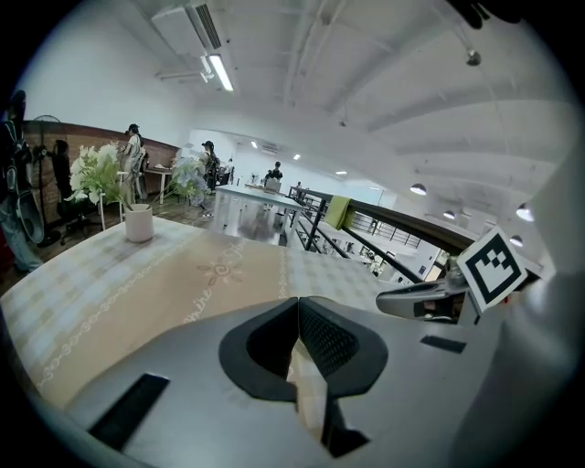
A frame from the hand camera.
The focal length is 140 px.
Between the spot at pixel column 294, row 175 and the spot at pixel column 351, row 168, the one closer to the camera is the spot at pixel column 351, row 168.
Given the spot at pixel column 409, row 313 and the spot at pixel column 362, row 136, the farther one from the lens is the spot at pixel column 362, row 136.
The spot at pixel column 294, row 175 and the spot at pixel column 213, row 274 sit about 4.71 m from each other.
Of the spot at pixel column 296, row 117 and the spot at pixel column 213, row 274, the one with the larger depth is the spot at pixel column 296, row 117.
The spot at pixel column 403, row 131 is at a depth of 2.17 m.
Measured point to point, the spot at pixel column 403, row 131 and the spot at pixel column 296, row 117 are 2.47 m apart.
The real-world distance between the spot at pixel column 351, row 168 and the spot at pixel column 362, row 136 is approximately 0.87 m.
